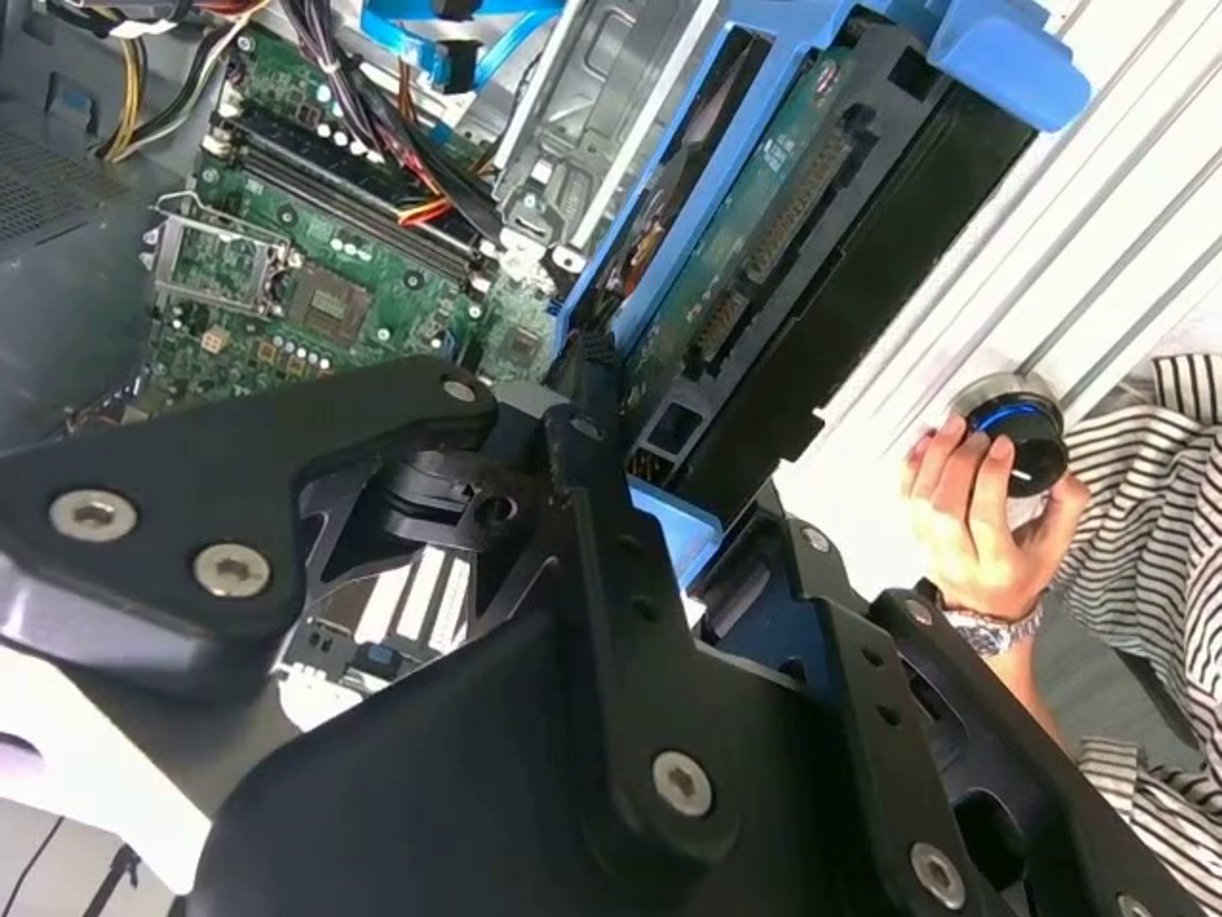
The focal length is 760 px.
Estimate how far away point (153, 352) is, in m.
0.462
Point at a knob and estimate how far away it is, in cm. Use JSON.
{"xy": [1012, 405], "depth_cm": 45.7}
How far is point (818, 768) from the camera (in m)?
0.080
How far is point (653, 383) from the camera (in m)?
0.130
